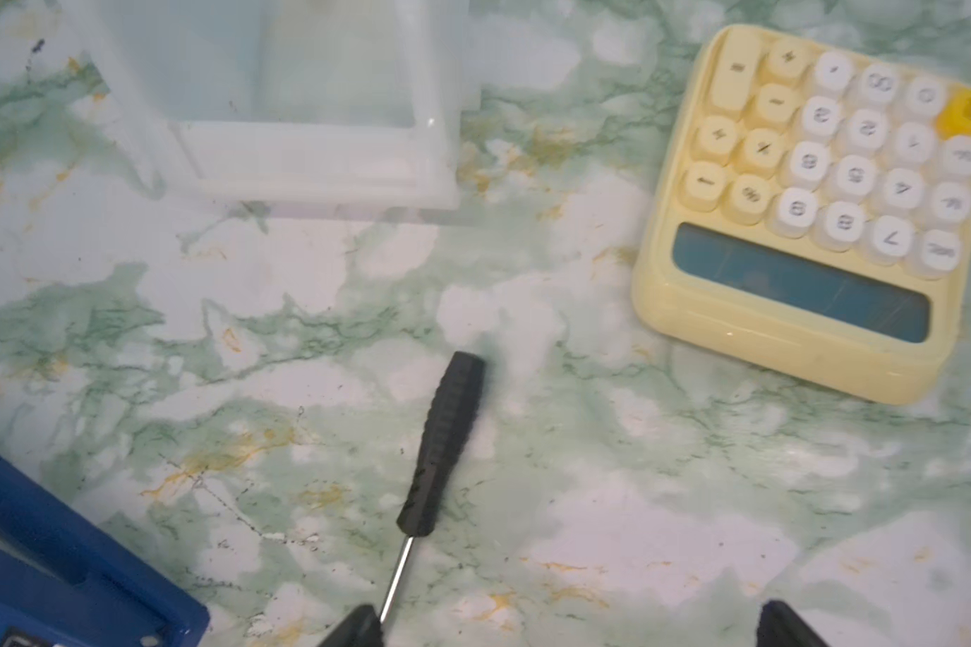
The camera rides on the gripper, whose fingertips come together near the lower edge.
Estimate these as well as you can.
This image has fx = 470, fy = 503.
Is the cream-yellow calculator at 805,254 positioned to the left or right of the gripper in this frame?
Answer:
Right
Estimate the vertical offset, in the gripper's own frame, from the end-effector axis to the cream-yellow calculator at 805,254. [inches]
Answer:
Up: 1.4 inches
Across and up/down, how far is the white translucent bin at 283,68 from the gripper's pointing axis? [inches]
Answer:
Left: 5.1 inches and up: 4.0 inches
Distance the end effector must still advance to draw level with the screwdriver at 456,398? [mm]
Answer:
109 millimetres
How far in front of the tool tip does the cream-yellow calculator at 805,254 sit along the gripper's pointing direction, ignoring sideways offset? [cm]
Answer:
12.3 centimetres
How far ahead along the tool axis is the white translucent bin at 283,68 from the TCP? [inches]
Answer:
8.0 inches
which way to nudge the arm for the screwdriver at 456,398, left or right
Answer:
Left
